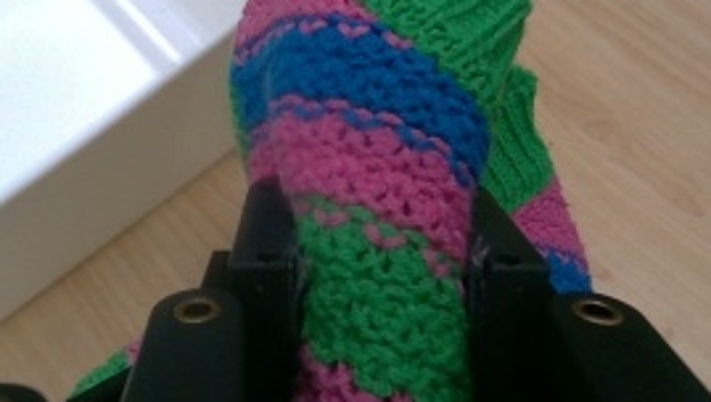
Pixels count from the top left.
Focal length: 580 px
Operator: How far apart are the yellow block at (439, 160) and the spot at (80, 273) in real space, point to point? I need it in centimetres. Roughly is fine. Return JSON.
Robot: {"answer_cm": null}
Operator: Which one is farther, camera-wise: the spot at (128, 138) or the sock at (381, 144)? Return JSON.
Robot: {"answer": "spot at (128, 138)"}
Operator: Can you tell how far the spot at (498, 260) is from the camera? I need it in centimetres. Roughly is fine. Return JSON.
Robot: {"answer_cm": 8}
Operator: From the spot at (453, 247), how far is the spot at (117, 273)? I need it in centimetres. Roughly is fine. Return JSON.
Robot: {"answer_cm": 19}
